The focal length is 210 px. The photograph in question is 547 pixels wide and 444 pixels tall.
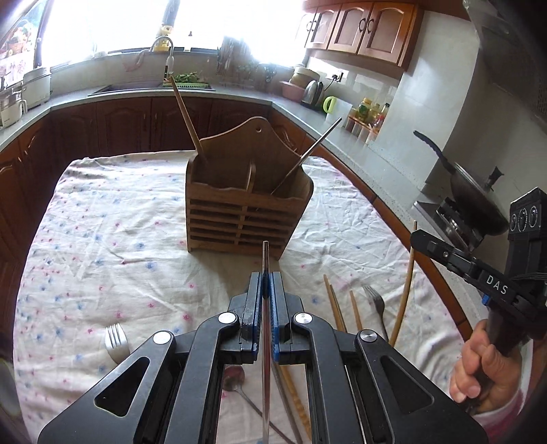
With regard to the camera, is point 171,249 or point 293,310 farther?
point 171,249

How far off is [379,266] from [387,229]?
5.93 inches

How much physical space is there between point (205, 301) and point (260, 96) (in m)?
1.341

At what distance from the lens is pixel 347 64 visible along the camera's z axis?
1.175 m

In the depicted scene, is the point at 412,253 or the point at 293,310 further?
the point at 412,253

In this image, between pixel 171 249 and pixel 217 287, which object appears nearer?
pixel 217 287

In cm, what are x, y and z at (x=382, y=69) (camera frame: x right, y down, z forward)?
(68.0, -88.1, 80.9)

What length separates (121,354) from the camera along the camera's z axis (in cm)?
15.2

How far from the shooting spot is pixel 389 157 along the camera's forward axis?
2.676 feet

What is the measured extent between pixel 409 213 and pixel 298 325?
0.557m

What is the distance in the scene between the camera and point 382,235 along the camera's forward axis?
0.453 meters

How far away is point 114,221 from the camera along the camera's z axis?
28.9 cm

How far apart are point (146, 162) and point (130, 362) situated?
0.490 metres

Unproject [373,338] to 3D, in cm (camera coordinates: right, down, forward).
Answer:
(4.0, 4.2, 6.1)

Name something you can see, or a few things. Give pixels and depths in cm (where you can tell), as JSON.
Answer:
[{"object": "metal chopstick", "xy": [266, 260]}, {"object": "spoon", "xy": [234, 377], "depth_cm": 17.7}, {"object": "wooden chopstick", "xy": [186, 116]}, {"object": "pan", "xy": [475, 195]}, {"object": "slatted wooden utensil holder", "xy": [244, 212], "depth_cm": 25.3}, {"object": "fork", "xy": [377, 302], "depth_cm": 28.9}]

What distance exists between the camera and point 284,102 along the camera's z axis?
1245 millimetres

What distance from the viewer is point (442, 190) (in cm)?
68.7

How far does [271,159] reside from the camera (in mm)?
275
